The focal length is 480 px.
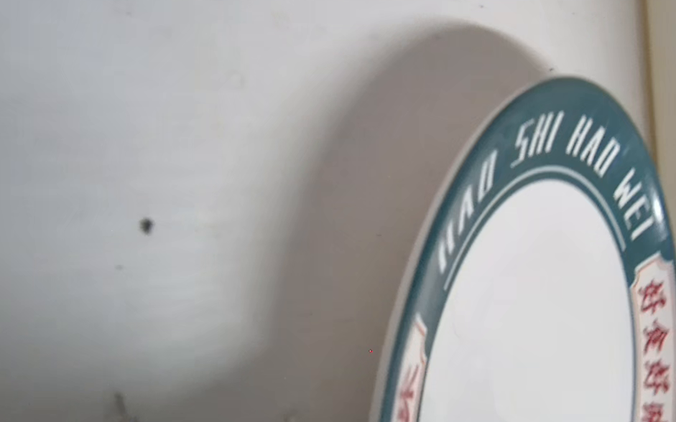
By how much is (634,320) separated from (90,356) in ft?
0.567

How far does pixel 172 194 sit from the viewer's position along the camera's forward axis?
79 millimetres

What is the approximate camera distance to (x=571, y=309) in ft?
0.483

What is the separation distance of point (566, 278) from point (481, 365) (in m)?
0.047

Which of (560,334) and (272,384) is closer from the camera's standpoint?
(272,384)

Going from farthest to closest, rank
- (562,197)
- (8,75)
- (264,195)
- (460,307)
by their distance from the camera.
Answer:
(562,197)
(460,307)
(264,195)
(8,75)

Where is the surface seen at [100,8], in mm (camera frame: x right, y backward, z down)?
(-34, -74, -27)

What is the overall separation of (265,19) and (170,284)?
1.84 inches

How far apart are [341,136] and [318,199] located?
0.013 meters

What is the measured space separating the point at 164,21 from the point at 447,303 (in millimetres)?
77

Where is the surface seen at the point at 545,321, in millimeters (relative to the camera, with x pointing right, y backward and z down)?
(62, -139, 31)

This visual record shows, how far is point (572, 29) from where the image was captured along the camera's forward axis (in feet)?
0.561

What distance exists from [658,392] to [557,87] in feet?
0.401

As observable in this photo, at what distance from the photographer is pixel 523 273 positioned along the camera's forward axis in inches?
5.16

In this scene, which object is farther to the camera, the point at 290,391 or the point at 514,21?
the point at 514,21

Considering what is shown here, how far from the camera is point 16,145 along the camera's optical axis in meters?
0.067

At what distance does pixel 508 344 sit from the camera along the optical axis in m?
0.127

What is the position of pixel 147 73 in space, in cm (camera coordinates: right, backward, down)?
(-2.9, -7.8, -1.9)

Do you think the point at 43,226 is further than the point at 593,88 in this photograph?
No

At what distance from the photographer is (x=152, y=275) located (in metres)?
0.077

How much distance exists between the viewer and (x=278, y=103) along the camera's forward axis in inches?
3.58

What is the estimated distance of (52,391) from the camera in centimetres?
6.9

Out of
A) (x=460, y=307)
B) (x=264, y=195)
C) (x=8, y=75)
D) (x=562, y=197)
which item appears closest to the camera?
(x=8, y=75)
